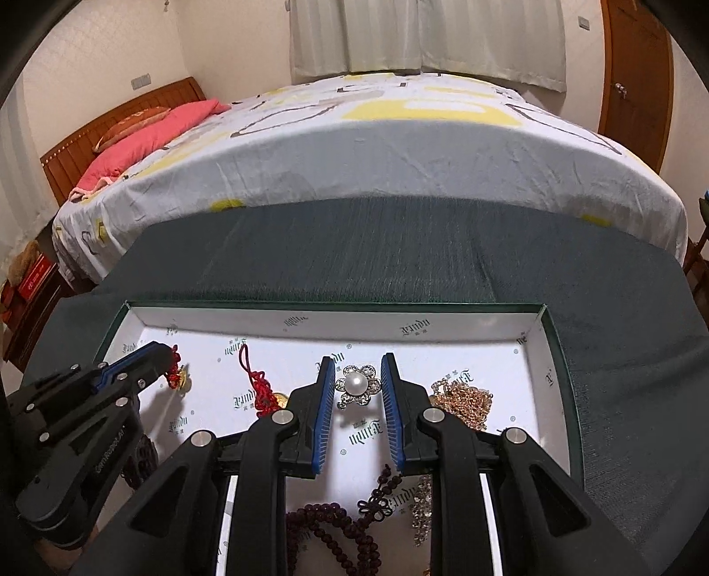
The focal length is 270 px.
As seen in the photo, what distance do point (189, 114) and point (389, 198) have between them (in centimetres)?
133.3

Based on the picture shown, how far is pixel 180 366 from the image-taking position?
0.172 m

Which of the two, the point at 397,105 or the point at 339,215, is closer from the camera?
the point at 339,215

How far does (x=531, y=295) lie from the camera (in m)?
0.190

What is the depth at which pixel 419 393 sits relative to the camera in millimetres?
92

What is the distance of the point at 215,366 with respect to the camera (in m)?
0.170

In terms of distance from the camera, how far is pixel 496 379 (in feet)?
0.459

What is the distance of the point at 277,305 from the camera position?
6.33 inches

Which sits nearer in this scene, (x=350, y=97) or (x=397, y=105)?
(x=397, y=105)

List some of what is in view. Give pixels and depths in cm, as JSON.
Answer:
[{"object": "gold bead", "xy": [176, 375], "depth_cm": 15.2}]

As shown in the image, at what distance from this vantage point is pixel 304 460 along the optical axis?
0.207 feet

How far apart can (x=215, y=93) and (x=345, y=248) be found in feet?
7.024

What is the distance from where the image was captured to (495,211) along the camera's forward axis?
27.8 centimetres

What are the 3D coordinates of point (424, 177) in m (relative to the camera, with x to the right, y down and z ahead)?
(0.083, -0.150, 0.308)

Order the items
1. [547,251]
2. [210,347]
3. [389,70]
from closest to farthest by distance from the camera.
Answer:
[210,347] < [547,251] < [389,70]

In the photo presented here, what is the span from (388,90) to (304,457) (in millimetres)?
785

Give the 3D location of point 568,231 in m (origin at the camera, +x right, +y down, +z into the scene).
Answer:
(0.247, -0.078, 0.243)

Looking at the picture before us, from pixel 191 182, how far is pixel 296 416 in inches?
19.00
